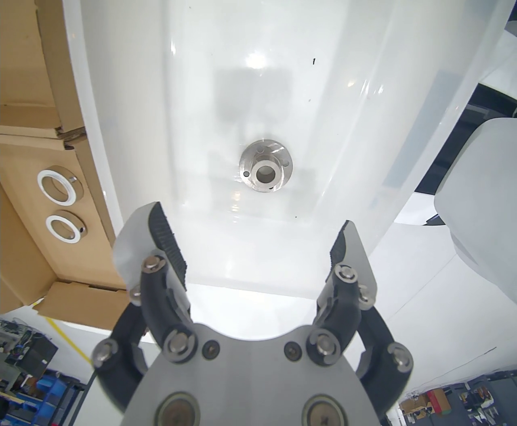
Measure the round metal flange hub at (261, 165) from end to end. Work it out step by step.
Actual size ≈ 5.4 cm
Endpoints: (239, 165), (292, 165)
Size in the image = 292 - 239 = 53 px
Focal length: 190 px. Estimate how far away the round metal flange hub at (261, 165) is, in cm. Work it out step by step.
Distance = focal length · actual size / size in the image = 190 · 5.4 / 53 = 19.4 cm
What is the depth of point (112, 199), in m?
0.194
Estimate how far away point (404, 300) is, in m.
1.523
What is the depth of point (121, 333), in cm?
7.1
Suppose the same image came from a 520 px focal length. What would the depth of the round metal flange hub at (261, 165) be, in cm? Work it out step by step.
Distance = focal length · actual size / size in the image = 520 · 5.4 / 53 = 53.0 cm
